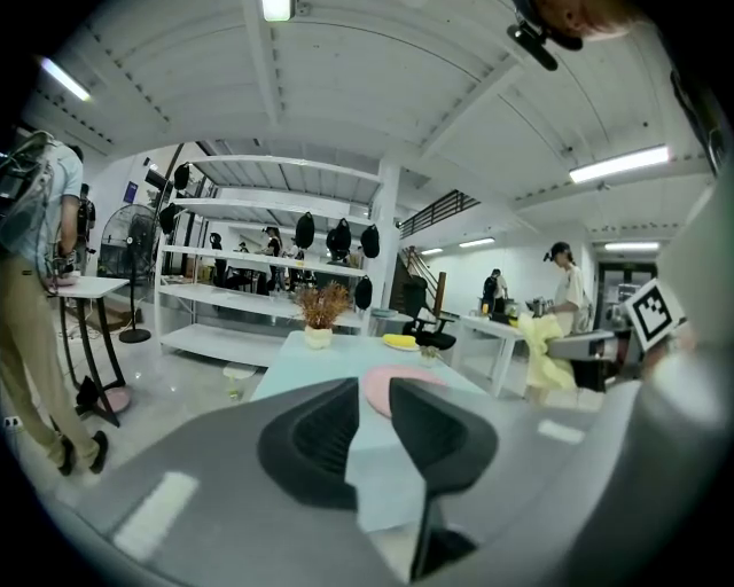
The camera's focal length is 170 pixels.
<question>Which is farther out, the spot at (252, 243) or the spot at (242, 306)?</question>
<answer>The farther one is the spot at (252, 243).</answer>
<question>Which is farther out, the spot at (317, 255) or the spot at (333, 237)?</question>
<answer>The farther one is the spot at (317, 255).</answer>
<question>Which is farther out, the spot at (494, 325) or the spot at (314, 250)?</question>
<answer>The farther one is the spot at (314, 250).</answer>
